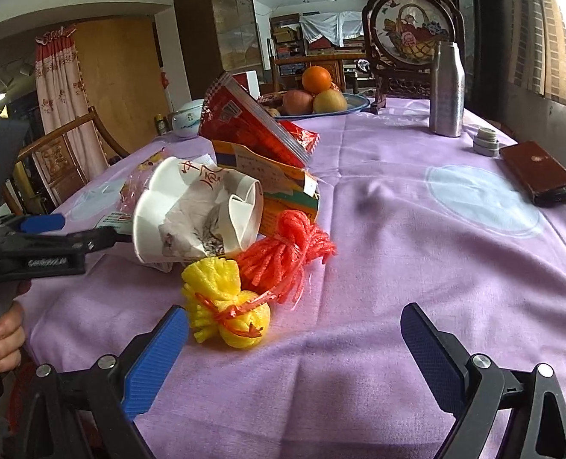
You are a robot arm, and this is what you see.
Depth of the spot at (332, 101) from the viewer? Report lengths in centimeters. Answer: 56.3 cm.
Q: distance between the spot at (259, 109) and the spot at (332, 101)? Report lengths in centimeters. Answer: 43.8 cm.
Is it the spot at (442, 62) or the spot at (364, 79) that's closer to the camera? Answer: The spot at (442, 62).
